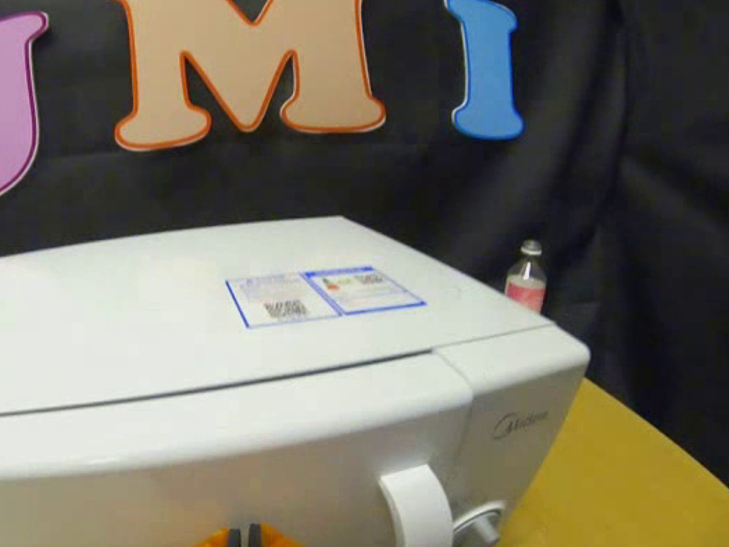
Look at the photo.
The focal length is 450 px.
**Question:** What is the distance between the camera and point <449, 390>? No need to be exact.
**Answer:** 6 in

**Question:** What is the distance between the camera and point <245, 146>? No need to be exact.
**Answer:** 21 in

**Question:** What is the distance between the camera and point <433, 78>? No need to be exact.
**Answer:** 24 in

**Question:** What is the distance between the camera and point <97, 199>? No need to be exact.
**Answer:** 20 in

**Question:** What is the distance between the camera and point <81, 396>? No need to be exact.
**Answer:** 4 in

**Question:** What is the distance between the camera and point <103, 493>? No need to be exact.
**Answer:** 4 in

